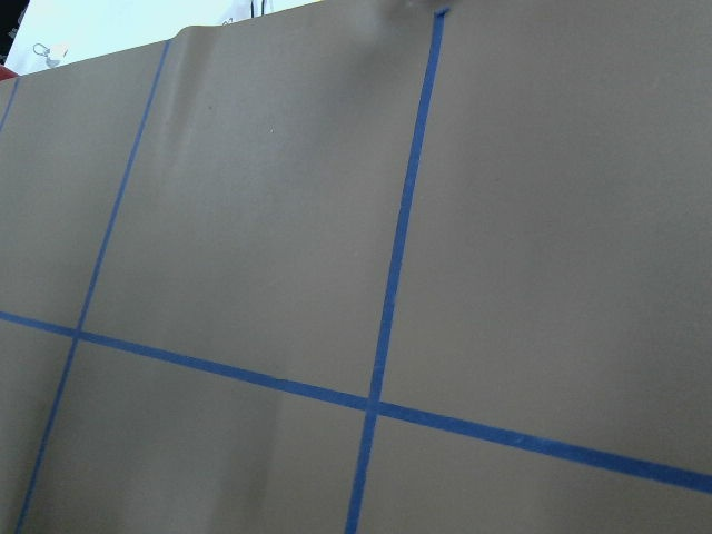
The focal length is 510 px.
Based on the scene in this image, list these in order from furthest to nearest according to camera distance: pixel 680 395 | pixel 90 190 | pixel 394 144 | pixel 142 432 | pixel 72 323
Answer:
pixel 90 190 > pixel 72 323 > pixel 142 432 > pixel 394 144 > pixel 680 395

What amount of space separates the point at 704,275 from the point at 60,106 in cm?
79.6

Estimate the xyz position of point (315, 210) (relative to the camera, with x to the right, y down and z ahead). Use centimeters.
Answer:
(-3.8, -5.0, 47.4)

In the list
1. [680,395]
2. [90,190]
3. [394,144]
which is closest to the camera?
[680,395]

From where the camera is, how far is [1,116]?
2.709 ft

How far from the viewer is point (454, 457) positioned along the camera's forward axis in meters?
0.35

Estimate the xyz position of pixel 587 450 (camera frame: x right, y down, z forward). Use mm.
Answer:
(142, 113, 314)

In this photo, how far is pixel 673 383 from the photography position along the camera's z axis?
11.83 inches

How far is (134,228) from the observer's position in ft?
1.97

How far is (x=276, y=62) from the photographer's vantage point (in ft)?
1.80

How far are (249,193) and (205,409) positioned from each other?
21.6cm

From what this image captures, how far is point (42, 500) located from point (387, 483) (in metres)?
0.43

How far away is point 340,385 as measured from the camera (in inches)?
16.13

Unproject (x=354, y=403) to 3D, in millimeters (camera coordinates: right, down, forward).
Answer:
(-1, 107, 398)

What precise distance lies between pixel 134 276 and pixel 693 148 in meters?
0.54

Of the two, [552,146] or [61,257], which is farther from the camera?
[61,257]

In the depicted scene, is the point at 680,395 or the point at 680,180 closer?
the point at 680,395

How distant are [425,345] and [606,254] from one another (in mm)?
140

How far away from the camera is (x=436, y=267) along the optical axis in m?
0.40

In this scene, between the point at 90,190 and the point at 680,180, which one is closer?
the point at 680,180

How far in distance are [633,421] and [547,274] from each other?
0.10m

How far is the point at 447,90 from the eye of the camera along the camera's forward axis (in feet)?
1.43

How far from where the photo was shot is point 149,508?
48.7 centimetres
